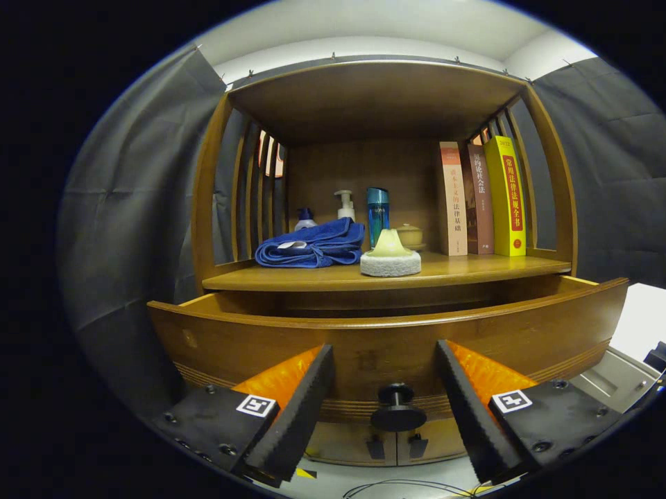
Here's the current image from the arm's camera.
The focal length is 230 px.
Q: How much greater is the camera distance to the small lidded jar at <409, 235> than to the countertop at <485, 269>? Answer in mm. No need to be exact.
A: 262 mm
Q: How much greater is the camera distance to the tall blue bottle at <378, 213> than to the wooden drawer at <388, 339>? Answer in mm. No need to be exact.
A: 403 mm
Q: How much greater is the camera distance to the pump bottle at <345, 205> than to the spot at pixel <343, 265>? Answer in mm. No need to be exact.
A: 195 mm
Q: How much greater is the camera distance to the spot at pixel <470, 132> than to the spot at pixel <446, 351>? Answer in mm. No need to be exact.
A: 357 mm
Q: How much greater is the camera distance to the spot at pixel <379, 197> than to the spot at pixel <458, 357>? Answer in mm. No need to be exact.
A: 425 mm
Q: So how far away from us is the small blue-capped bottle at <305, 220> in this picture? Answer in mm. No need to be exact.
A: 599 mm
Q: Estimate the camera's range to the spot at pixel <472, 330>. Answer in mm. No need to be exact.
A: 126 mm
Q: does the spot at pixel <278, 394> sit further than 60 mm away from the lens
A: Yes
